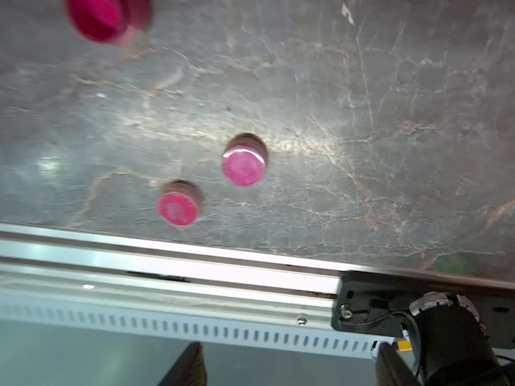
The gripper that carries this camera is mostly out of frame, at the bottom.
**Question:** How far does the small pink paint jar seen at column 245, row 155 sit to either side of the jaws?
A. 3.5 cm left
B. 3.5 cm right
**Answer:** A.

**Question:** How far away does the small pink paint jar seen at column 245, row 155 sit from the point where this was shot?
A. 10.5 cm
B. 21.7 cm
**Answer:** B.

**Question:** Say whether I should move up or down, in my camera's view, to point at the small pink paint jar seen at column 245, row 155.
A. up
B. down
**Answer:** A.

